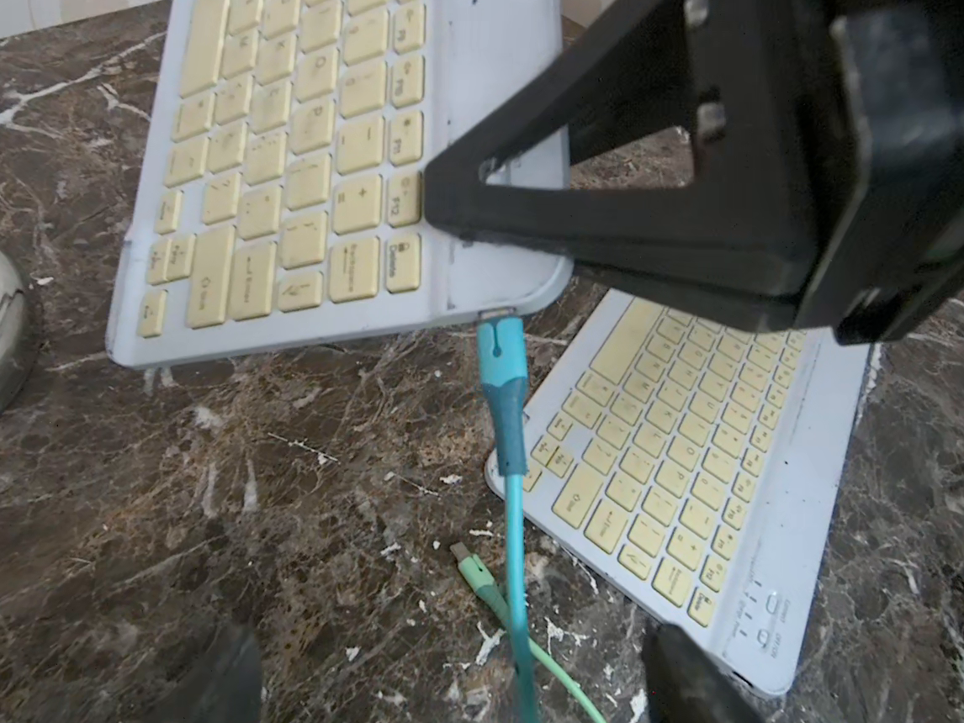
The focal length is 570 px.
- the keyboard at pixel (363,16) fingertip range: 15.7 cm
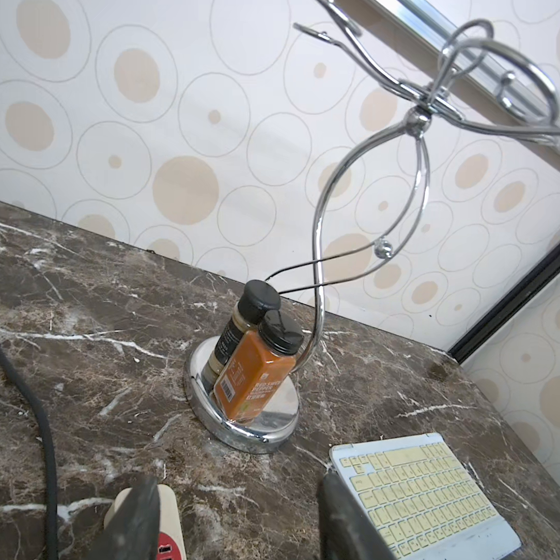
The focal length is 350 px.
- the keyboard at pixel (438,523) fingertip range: 43.0 cm
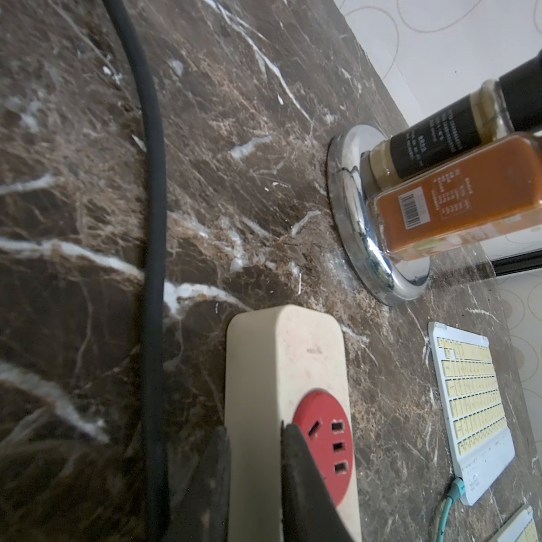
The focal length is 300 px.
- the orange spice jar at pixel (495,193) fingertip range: 17.3 cm
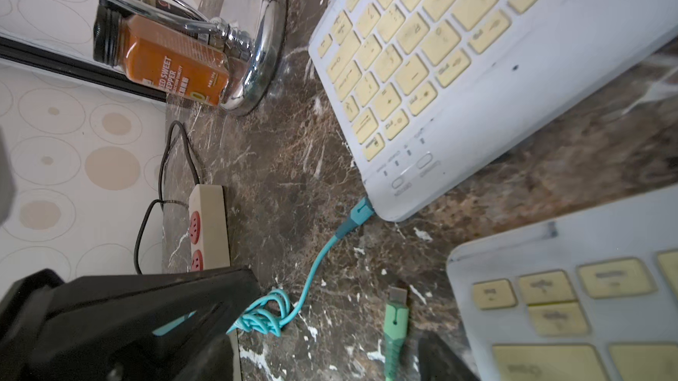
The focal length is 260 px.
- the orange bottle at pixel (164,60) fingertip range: 25.9 cm
